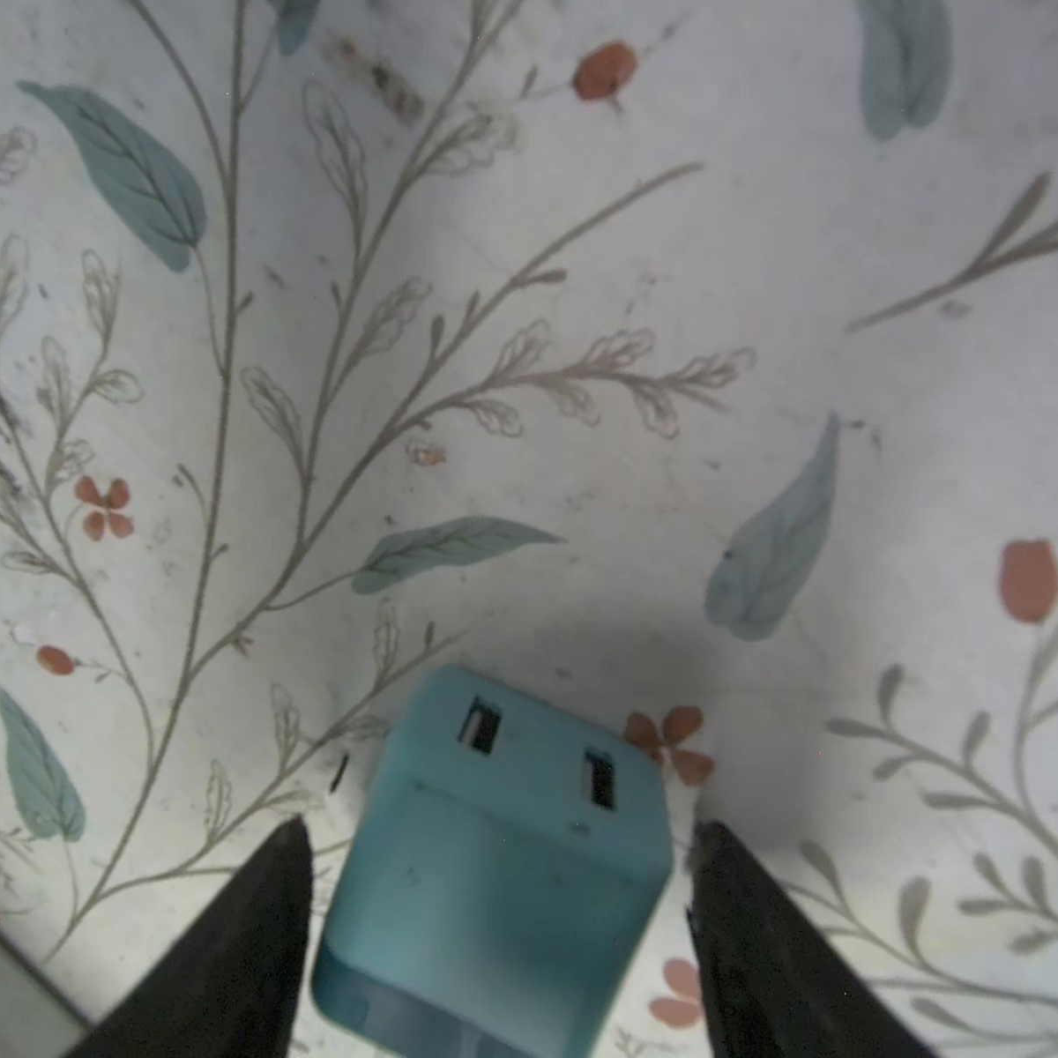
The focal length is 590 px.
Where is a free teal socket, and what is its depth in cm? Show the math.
Location: (502, 883)
Edge pixels: (357, 831), (636, 946)
Apparent span = sqrt((636 - 357)**2 + (946 - 831)**2) = 302 px
Physical span ~ 3.8 cm
Depth = focal length * physical span / apparent span = 590 * 3.8 / 302 = 7.4 cm
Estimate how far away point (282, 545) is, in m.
0.10
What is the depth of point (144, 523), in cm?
10.3
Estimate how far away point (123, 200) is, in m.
0.09
